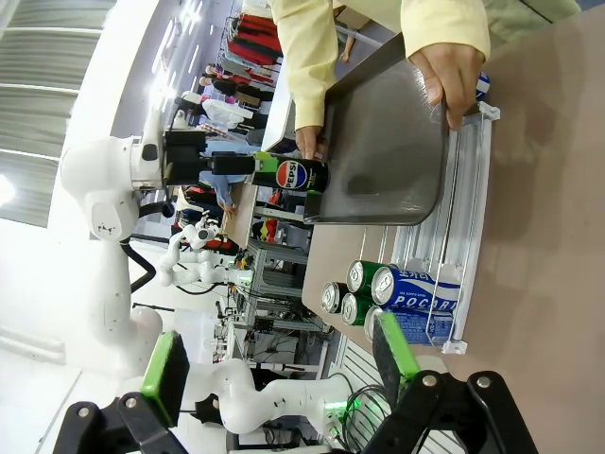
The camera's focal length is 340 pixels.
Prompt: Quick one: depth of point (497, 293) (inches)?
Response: Estimated at 16.7 inches.

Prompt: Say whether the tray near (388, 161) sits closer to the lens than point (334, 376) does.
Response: yep

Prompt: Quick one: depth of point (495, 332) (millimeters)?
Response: Around 411 millimeters.

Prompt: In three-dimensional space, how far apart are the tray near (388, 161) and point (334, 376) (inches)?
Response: About 31.7 inches apart.

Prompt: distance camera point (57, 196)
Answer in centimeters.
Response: I'd estimate 310.7 centimeters.

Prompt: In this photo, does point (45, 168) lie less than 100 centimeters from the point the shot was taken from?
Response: nope

